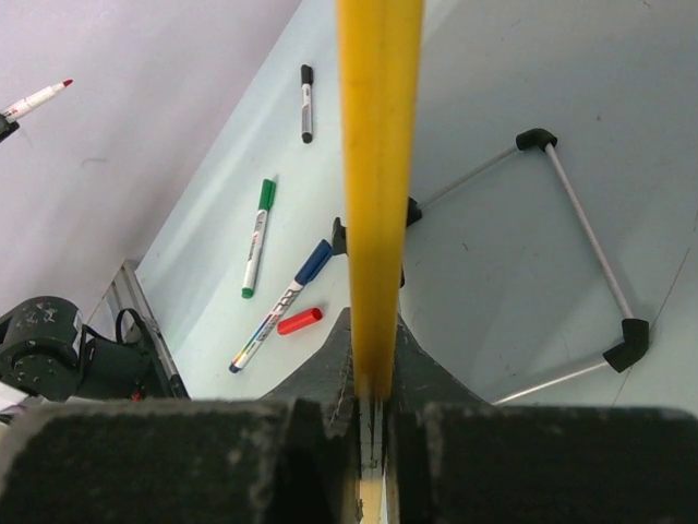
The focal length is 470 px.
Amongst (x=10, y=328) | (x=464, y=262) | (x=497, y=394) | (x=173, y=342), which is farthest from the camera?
(x=173, y=342)

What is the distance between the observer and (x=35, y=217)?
2.328 ft

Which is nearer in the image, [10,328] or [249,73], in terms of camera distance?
[10,328]

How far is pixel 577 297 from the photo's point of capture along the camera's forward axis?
0.754 feet

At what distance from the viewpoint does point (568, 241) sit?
245mm

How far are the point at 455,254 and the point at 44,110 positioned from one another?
2.121 feet

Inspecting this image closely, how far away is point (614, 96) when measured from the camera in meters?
0.262

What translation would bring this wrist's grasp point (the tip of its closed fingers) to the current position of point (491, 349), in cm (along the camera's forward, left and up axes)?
(10.2, -7.0, -3.0)

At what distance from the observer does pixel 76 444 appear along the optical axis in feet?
0.112

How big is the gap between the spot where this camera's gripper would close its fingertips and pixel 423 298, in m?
0.157

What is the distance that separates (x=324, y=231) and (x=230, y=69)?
48.0 cm

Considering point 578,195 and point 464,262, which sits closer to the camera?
point 578,195

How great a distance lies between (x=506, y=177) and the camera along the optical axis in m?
0.294

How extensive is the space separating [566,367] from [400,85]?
0.682ft

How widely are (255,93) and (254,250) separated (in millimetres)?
321

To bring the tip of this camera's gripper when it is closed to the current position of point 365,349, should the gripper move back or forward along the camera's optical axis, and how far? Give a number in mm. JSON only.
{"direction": "back", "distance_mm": 67}

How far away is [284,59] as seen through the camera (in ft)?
2.195

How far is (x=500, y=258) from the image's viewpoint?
27.2 centimetres

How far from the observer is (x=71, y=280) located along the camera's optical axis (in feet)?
2.506

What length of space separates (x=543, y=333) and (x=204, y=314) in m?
0.376

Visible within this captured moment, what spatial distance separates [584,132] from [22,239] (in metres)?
0.762

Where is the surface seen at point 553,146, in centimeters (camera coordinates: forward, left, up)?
(27.8, -12.5, 7.0)

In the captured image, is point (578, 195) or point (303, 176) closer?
point (578, 195)

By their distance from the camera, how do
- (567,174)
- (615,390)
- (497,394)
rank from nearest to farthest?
(615,390) < (497,394) < (567,174)

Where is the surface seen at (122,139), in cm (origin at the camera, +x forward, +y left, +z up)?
(72.7, 34.1, 18.6)

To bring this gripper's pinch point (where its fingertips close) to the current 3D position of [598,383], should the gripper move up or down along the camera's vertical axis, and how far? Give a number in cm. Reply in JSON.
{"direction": "down", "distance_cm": 3.8}

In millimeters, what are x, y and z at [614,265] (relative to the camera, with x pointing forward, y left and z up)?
(222, -131, -2)
